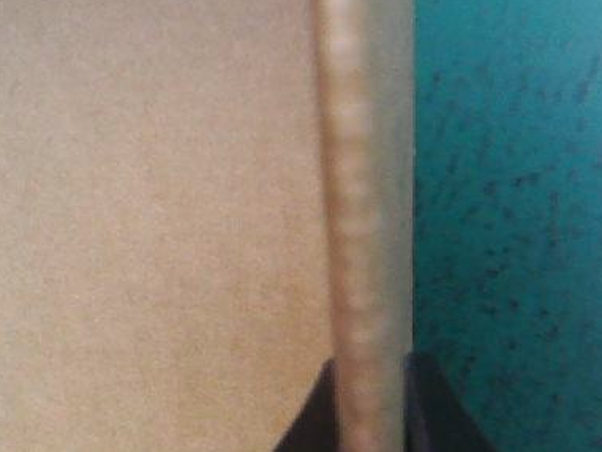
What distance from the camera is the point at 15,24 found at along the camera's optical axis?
0.526 feet

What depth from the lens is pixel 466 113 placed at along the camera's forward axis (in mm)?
250

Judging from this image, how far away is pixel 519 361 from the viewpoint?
8.99 inches

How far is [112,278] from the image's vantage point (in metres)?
0.173

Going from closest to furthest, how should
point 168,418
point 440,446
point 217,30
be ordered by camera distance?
point 440,446 → point 217,30 → point 168,418

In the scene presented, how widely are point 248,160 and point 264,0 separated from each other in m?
0.032

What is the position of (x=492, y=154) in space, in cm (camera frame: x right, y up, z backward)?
(6.1, 2.3, -24.3)

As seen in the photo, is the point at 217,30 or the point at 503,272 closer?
the point at 217,30

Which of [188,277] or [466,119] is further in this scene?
[466,119]

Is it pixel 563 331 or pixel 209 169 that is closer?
pixel 209 169

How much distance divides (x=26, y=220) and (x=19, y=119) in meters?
0.022

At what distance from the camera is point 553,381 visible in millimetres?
222

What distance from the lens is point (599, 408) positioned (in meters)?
0.214

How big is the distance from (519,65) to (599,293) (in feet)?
0.249

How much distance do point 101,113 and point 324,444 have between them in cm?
9.6

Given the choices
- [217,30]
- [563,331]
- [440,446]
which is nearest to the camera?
[440,446]

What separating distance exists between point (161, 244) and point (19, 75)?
0.144ft

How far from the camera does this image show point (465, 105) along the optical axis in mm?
250

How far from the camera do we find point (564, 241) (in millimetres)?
226

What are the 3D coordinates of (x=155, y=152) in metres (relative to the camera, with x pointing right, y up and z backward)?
(-0.030, 0.015, -0.163)

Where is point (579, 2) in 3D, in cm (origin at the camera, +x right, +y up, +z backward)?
(8.6, 6.9, -23.4)

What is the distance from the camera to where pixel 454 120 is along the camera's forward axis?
9.91 inches

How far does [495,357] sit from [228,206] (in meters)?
0.110
